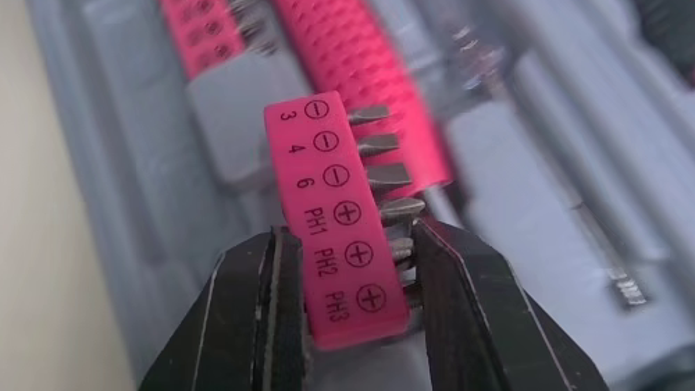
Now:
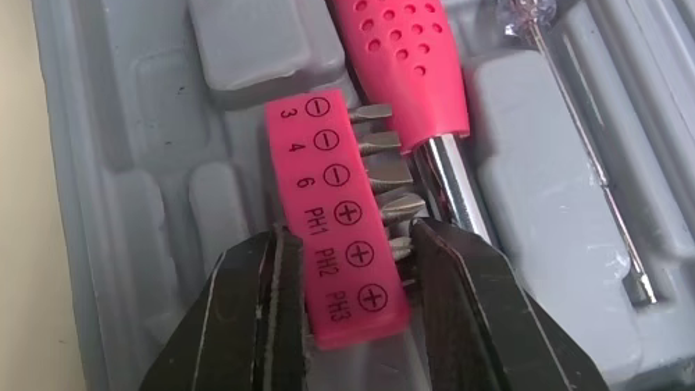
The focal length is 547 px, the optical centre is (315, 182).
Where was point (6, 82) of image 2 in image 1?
[45, 198]
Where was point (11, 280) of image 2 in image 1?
[74, 372]
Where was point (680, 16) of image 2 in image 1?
[614, 49]
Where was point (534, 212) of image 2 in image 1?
[517, 241]
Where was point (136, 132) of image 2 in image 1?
[164, 226]
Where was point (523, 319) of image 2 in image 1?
on the gripper
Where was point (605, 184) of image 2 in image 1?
[574, 206]
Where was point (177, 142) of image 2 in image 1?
[200, 229]
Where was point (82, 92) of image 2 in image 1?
[115, 201]
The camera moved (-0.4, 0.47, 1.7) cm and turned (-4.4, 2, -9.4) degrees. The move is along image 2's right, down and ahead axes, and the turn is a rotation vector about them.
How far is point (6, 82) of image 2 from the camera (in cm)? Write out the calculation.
Match in image 1: (45, 198)
Lens distortion: small
With the camera's turn undone = (45, 198) rotated by (4.4, -2, 9.4) degrees = (24, 109)
Shift in y = 109 − 82 = 27 px
Pixels from centre = 109 − 182 = -73 px
Depth = (focal length × move down − pixels from centre × move ahead) / shift = (547 × 0.47 − (-73) × 1.7) / 27 = (257.09 − (-124.1)) / 27 = 381.19 / 27 = 14.1 cm
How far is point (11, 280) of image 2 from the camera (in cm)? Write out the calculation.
Match in image 1: (74, 372)
Lens distortion: small
With the camera's turn undone = (74, 372) rotated by (4.4, -2, 9.4) degrees = (32, 286)
Shift in x = 32 − 11 = 21 px
Pixels from centre = 32 − 315 = -283 px
Depth = (focal length × move right − pixels from centre × move ahead) / shift = (547 × (-0.4) − (-283) × 1.7) / 21 = (-218.8 − (-481.1)) / 21 = 262.3 / 21 = 12.5 cm
